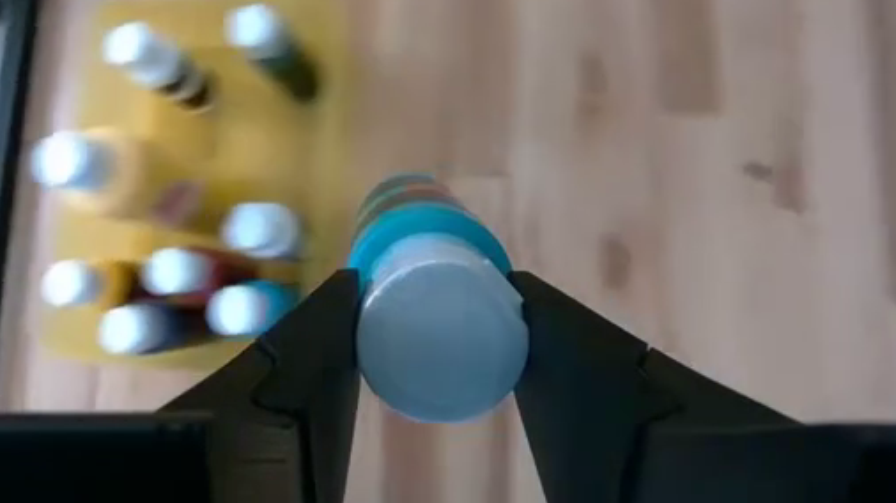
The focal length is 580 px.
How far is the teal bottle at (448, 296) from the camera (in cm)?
9.3
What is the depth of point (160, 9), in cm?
47.8
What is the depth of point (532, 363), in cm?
8.8
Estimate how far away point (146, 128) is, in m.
0.463
